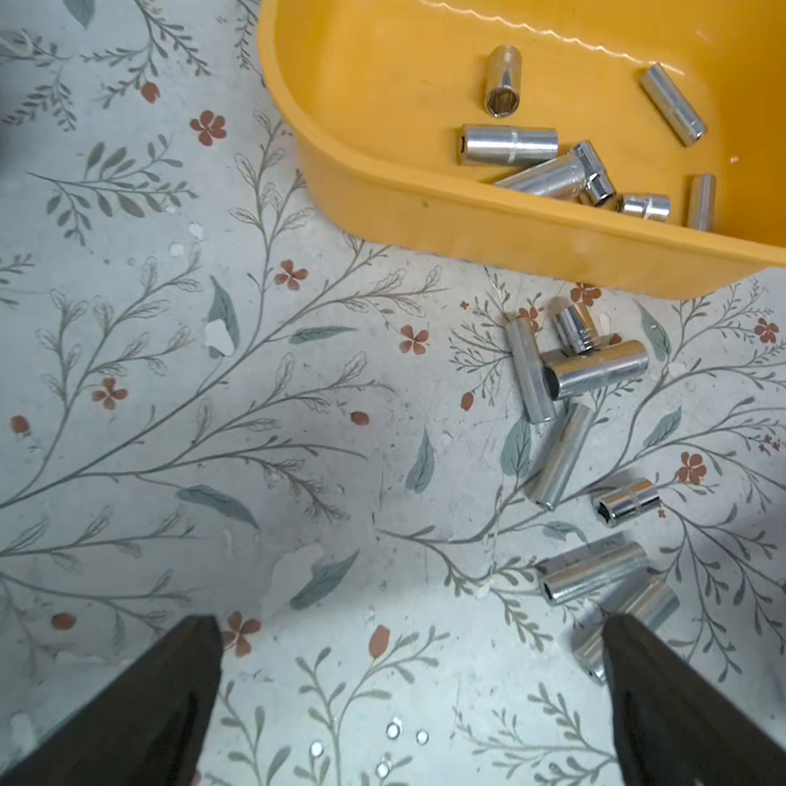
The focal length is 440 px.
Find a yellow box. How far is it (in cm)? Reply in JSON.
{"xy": [374, 69], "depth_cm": 22.4}
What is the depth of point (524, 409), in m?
0.204
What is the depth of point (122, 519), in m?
0.169
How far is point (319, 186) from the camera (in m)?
0.177
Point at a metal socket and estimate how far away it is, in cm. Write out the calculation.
Pixel: (667, 96)
Opposite edges: (646, 70), (698, 139)
Size in pixels = sqrt((698 - 646)^2 + (139 - 70)^2) = 86 px
True size ≈ 4.6 cm
Depth = focal length * true size / size in pixels = 440 * 4.6 / 86 = 23.5 cm
